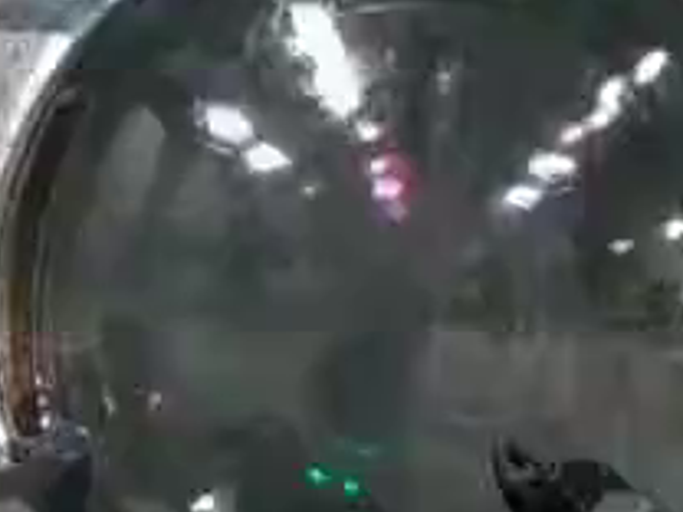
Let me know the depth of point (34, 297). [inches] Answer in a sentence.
The depth is 24.0 inches.
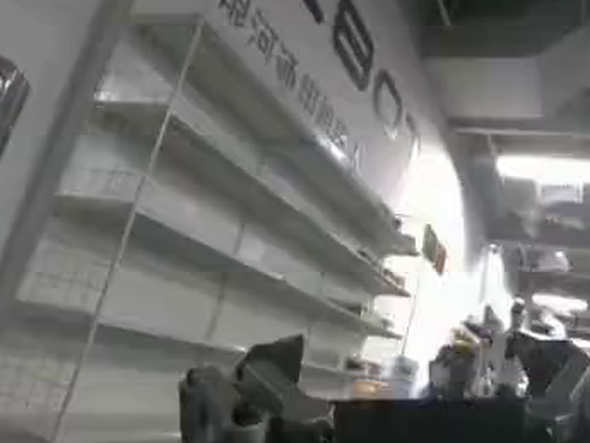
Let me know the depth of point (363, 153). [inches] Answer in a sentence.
The depth is 162.9 inches.
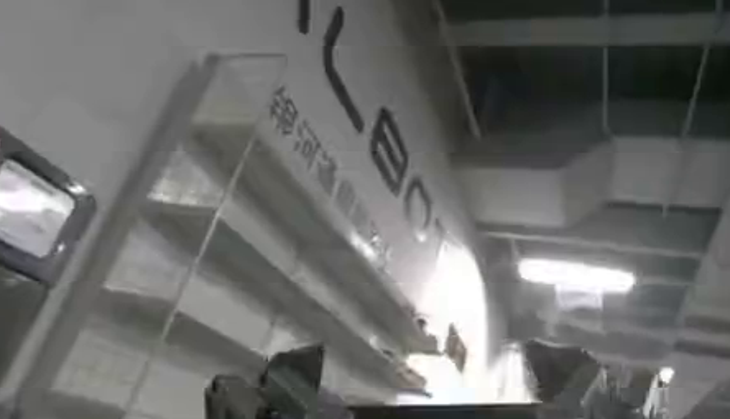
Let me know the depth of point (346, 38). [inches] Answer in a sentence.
The depth is 122.4 inches.
